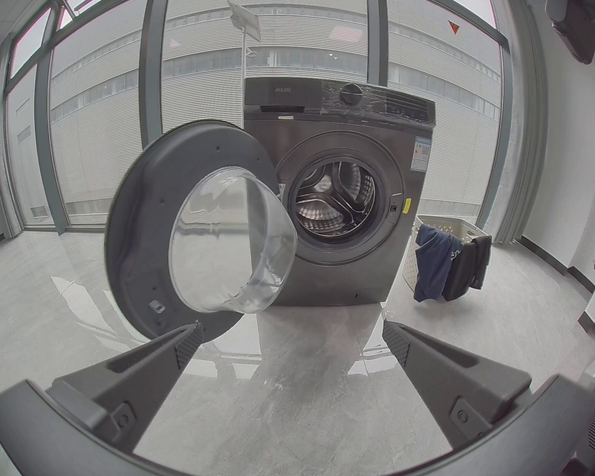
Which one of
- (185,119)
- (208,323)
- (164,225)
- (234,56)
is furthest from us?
(185,119)

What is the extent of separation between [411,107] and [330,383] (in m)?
0.888

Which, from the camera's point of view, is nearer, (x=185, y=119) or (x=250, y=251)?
(x=250, y=251)

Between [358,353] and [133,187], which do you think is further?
[358,353]

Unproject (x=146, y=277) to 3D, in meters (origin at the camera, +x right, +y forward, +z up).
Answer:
(-0.199, 0.211, -0.055)

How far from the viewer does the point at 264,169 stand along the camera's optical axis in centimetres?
43.4

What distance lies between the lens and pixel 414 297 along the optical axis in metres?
0.817

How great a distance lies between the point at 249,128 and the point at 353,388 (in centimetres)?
84.8

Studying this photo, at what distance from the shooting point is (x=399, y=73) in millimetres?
974

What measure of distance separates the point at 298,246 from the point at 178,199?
1.555 feet

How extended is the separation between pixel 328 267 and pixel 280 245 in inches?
11.88

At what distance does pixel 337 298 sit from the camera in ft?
2.620

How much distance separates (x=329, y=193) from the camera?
86.4 centimetres

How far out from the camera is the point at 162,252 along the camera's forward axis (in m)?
0.229

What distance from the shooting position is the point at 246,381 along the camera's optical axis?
1.718ft

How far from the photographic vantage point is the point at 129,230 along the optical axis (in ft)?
0.633

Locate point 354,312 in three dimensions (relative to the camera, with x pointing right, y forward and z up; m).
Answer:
(0.253, 0.806, -0.330)

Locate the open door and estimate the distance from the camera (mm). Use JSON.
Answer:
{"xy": [178, 229], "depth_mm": 248}
